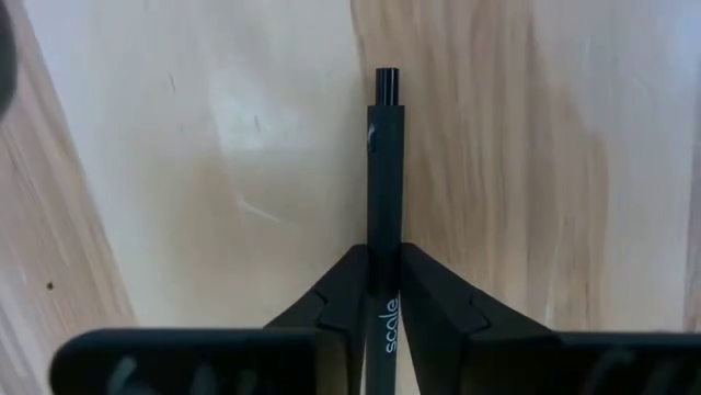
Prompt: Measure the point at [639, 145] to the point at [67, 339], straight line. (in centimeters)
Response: It's about 19.3 cm.

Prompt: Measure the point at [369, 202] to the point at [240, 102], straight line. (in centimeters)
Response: It's about 4.5 cm.

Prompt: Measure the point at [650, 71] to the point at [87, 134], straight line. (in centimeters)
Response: It's about 15.6 cm.

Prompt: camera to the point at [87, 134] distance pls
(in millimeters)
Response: 102 mm from the camera.

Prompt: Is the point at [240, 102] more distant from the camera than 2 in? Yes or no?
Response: Yes

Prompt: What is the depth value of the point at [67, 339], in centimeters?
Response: Roughly 12.4 cm from the viewpoint.

